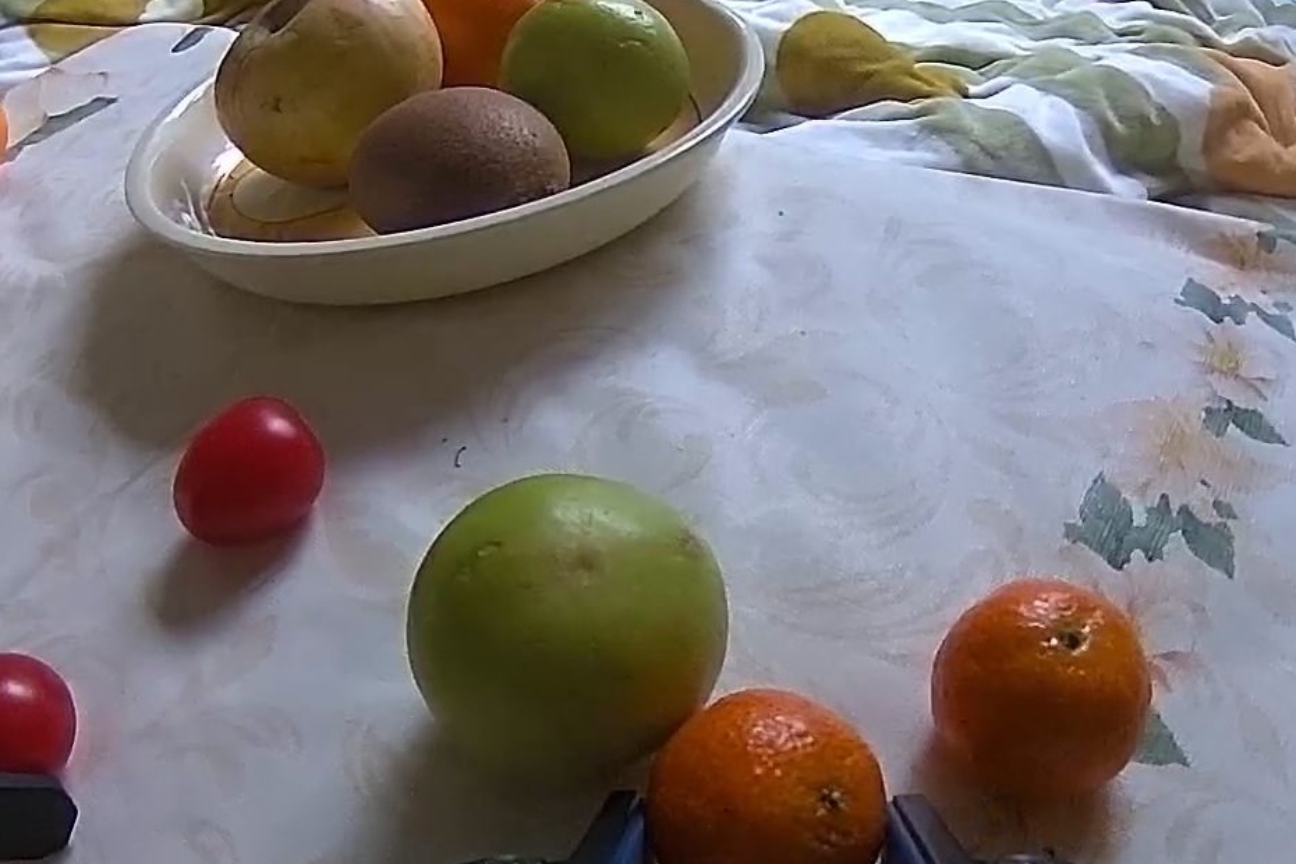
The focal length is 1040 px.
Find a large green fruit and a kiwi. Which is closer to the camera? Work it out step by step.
Large green fruit: pixel (563, 616), depth ~ 14.1 cm
Kiwi: pixel (463, 151), depth ~ 22.5 cm
Compare the depths: 14.1 < 22.5
Answer: large green fruit
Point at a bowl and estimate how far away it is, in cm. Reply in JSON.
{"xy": [245, 208], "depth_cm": 28.0}
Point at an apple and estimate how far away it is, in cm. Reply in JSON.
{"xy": [346, 43], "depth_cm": 24.0}
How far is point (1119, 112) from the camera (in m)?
0.606
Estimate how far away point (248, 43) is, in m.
0.247
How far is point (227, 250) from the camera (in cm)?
21.6
